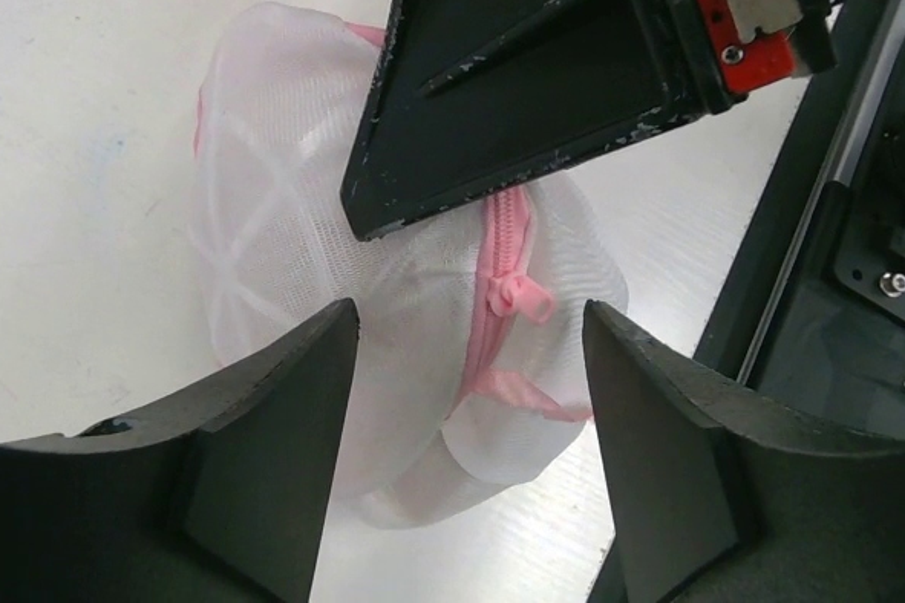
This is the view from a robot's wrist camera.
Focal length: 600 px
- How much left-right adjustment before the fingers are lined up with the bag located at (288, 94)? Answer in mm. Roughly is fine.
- Roughly 46mm to the left for the bag.
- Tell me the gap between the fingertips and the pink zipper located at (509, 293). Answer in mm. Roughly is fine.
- Estimated at 17mm.
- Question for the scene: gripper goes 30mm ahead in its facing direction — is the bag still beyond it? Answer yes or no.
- yes
